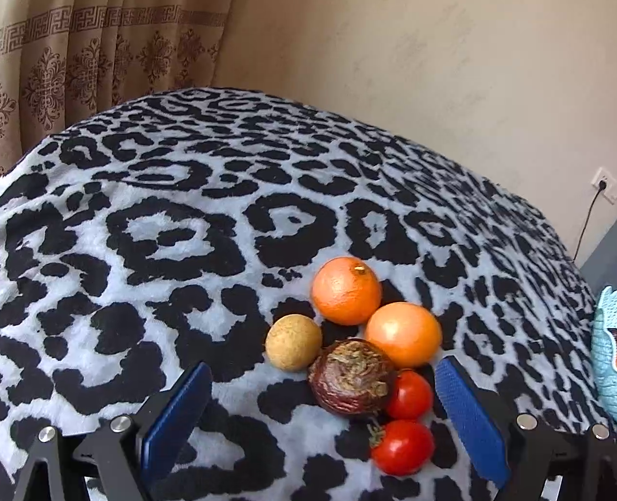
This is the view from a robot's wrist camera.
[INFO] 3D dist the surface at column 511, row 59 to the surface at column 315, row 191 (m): 0.956
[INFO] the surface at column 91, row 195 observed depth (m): 0.170
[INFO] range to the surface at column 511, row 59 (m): 0.651
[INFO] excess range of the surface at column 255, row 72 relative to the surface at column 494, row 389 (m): 0.750
